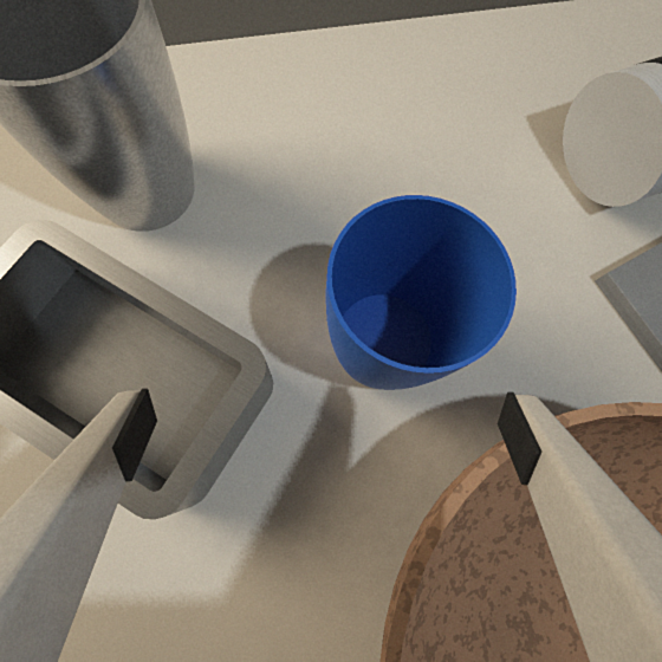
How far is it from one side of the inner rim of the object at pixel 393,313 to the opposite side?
approx. 0.051 m
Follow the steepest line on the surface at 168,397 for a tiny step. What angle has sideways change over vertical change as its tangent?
approx. 90 degrees
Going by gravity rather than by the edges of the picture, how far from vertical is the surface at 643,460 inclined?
approx. 39 degrees
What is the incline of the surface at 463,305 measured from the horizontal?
approx. 85 degrees
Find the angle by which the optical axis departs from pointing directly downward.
approx. 16 degrees
